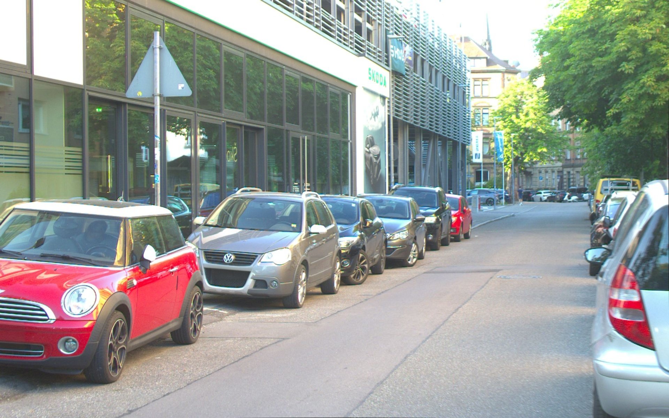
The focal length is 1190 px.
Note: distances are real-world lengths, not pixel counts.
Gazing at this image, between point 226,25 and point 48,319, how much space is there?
1587cm

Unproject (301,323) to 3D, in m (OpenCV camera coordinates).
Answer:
(-0.36, 1.39, 14.10)

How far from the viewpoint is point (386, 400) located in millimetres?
8759

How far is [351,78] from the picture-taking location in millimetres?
36410

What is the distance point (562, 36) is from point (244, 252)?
1351 inches

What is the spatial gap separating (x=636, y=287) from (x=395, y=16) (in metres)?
38.6

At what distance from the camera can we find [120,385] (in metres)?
9.73

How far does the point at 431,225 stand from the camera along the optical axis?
26636 millimetres

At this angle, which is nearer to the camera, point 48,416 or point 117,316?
point 48,416

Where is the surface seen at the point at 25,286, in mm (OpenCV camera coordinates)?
(-2445, 647, 9522)

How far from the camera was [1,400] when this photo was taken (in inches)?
355

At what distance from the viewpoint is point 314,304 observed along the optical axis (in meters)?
16.7

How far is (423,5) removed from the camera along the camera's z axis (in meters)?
51.7

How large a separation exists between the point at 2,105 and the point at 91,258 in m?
38.8

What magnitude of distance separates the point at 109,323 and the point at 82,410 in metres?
1.01

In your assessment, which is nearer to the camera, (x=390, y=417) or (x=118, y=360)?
(x=390, y=417)

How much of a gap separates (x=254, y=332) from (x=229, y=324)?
3.15ft

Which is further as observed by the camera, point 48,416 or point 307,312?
point 307,312

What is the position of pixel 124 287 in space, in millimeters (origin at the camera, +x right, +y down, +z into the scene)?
(-1725, 683, 9904)

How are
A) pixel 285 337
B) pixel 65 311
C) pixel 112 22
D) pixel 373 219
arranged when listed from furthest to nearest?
1. pixel 112 22
2. pixel 373 219
3. pixel 285 337
4. pixel 65 311

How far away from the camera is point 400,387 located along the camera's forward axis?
30.6ft

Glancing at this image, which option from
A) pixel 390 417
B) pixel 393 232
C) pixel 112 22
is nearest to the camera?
pixel 390 417

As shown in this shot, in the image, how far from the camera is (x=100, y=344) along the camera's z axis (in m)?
9.58
